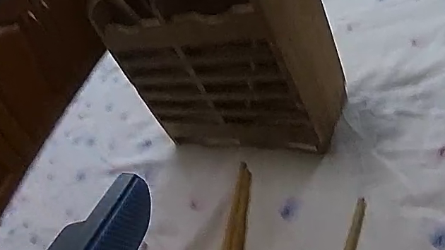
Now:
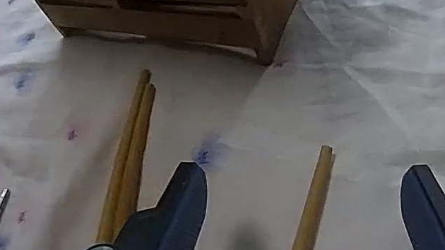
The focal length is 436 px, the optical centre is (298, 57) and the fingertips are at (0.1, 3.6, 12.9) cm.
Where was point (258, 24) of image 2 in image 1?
[316, 130]
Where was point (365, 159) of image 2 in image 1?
[384, 203]
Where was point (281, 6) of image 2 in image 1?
[330, 118]
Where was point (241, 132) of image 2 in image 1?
[309, 195]
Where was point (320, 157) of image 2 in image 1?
[357, 205]
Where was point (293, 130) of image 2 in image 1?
[340, 191]
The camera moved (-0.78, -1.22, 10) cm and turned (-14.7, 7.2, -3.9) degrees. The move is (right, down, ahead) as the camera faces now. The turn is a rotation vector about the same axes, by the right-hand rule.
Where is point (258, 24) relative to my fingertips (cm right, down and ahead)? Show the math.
In image 1: (316, 130)
Lens distortion: small
Without the rotation = (316, 130) rotated by (14.7, -7.2, 3.9) degrees = (260, 17)
Disparity in y = 17 - 24 = -7 px, too small to triangulate
Estimated depth ~ 15.7 cm
Right of the camera = (x - centre x) * depth / focal length = (258 - 298) * 15.7 / 436 = -1.4 cm
Down from the camera = (y - centre y) * depth / focal length = (24 - 57) * 15.7 / 436 = -1.2 cm
Offset = (right, down, depth) - fingertips = (-1.4, -1.2, 15.7) - (0.1, 3.6, 12.9) = (-1.5, -4.8, 2.8) cm
Between the fingers? no
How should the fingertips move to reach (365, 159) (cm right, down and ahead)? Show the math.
In image 1: (384, 203)
Lens distortion: too large to triangulate
Estimated depth ~ 13.6 cm
Right of the camera = (x - centre x) * depth / focal length = (365 - 298) * 13.6 / 436 = 2.1 cm
Down from the camera = (y - centre y) * depth / focal length = (159 - 57) * 13.6 / 436 = 3.2 cm
Offset = (right, down, depth) - fingertips = (2.1, 3.2, 13.6) - (0.1, 3.6, 12.9) = (2.0, -0.4, 0.7) cm
Between the fingers? maybe
